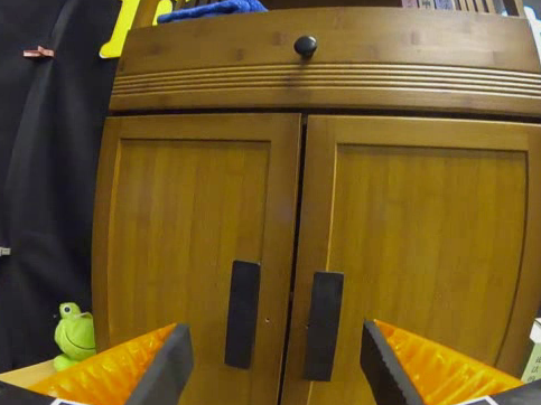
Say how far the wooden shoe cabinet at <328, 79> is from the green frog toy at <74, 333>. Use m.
0.606m
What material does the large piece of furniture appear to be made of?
Brown varnished wood.
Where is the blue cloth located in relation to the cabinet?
The blue cloth is on top of the cabinet.
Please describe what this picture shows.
The picture shows a brown wooden cabinet with two doors and a round black knob above them, with a green frog toy to its left, a blue cloth on top and two orange gripper fingers in the foreground.
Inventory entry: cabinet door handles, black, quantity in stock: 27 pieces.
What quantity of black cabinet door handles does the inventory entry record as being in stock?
The entry records 27 pieces in stock.
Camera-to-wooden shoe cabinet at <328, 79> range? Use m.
0.372m
